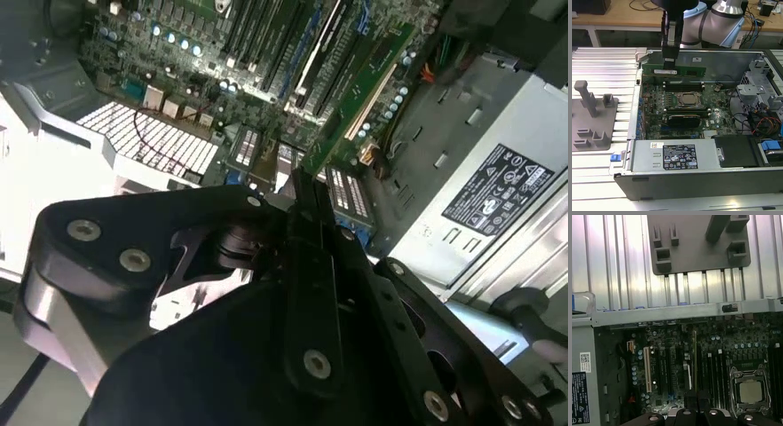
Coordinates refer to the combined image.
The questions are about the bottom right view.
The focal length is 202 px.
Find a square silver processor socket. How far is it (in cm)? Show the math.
Pixel: (748, 390)
Edge pixels: (750, 380), (750, 404)
Span in the image = 404 − 380 = 24 px
Physical span ≈ 4.7 cm
Distance = focal length × physical span / span in the image = 202 × 4.7 / 24 = 39.6 cm
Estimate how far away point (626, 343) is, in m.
0.38
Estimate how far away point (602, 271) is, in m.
0.42
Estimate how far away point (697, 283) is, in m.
0.42
